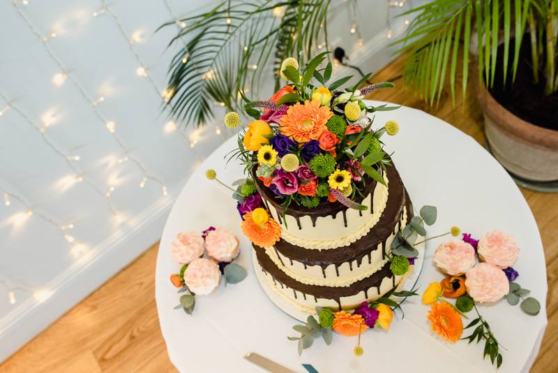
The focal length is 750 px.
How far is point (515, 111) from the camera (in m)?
1.874
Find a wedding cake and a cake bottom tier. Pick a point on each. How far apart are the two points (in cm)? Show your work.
Wedding cake: pixel (323, 192), depth ≈ 117.3 cm
Cake bottom tier: pixel (326, 293), depth ≈ 136.4 cm
Gap in the image plane ≈ 18.6 cm
Depth gap = 136.4 - 117.3 = 19.1 cm
Total distance = √(gap in the image plane² + depth gap²) = √(18.6² + 19.1²) = 26.7 cm
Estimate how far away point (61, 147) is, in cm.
177.1
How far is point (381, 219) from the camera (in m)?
1.312
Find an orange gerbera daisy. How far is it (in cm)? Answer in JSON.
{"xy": [305, 121], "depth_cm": 113.4}
